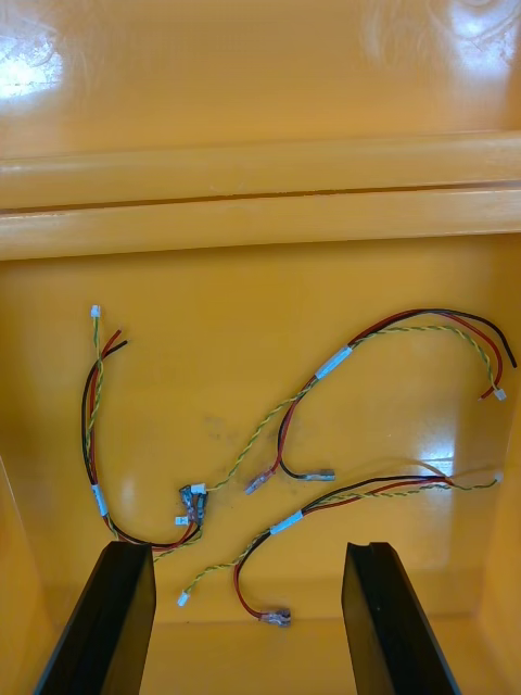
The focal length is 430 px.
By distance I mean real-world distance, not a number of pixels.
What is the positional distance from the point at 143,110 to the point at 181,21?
37mm

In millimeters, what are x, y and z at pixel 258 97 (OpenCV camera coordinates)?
(3, -107, 183)

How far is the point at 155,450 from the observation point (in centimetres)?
24.6

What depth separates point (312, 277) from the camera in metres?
0.212

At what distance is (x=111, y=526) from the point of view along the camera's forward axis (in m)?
0.264

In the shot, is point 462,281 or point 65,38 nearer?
point 65,38

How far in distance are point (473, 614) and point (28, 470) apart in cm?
31.0

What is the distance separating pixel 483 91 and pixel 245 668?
0.349 meters

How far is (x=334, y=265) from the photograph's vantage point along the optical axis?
0.688 ft

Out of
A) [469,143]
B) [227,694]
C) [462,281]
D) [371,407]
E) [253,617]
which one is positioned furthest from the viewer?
[253,617]

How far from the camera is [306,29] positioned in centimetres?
17.4

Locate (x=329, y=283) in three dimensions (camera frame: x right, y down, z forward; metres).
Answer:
(0.039, -0.031, 0.213)

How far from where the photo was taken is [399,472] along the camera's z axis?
0.830 ft

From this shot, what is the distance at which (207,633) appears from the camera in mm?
295

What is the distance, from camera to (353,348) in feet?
0.735

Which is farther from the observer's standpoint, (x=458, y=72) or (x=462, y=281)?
(x=462, y=281)

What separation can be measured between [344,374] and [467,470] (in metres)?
0.101

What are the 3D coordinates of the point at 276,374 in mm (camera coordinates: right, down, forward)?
(13, 14, 230)

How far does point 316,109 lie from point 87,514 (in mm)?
256

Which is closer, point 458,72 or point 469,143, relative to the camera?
point 469,143

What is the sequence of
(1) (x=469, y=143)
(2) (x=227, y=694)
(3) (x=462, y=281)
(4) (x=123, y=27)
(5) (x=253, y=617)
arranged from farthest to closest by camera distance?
(5) (x=253, y=617) → (2) (x=227, y=694) → (3) (x=462, y=281) → (4) (x=123, y=27) → (1) (x=469, y=143)

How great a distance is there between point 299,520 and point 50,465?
0.153m

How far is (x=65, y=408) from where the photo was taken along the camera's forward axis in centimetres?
23.7
